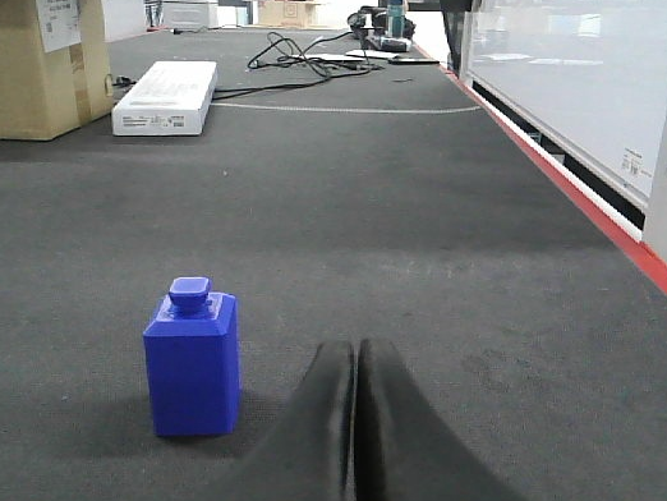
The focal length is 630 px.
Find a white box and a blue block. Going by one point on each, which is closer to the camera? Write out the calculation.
White box: at (169, 102), depth ≈ 107.7 cm
Blue block: at (192, 332), depth ≈ 34.7 cm
Comparison: 34.7 < 107.7
Closer: blue block
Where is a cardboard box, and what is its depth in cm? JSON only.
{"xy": [30, 73], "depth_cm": 94.7}
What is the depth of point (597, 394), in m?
0.42
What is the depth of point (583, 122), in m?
0.90
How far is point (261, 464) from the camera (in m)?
0.08
